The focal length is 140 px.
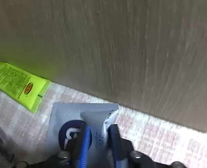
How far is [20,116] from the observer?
0.166 metres

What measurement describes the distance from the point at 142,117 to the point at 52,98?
0.110 meters

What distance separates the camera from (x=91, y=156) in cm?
11.5

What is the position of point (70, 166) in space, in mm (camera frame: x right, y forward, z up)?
(-18, 69, -47)

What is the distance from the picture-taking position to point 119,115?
0.141 m

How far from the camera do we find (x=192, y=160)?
0.340 feet

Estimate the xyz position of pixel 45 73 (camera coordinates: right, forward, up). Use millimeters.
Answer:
(-73, 165, 14)

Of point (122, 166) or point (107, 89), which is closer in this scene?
point (122, 166)

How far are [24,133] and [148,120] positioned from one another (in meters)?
0.152

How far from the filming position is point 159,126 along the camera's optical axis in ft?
0.421

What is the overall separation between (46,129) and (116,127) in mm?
88

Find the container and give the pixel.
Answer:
(110, 19)

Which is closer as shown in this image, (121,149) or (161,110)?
(121,149)

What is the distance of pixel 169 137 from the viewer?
0.398ft

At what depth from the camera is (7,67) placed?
0.638 feet

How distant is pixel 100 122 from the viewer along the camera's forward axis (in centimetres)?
11.9

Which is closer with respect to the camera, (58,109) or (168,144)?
(168,144)

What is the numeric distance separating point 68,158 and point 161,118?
0.099 m
